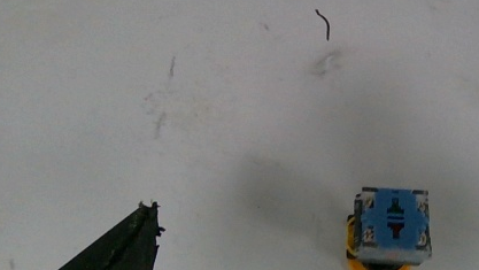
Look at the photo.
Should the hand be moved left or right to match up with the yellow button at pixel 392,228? Right.
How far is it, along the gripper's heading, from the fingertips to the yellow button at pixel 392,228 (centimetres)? Around 7.9cm forward.
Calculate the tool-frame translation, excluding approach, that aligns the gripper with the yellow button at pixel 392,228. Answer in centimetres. It's 3.5cm right and 8.2cm down in the gripper's frame.
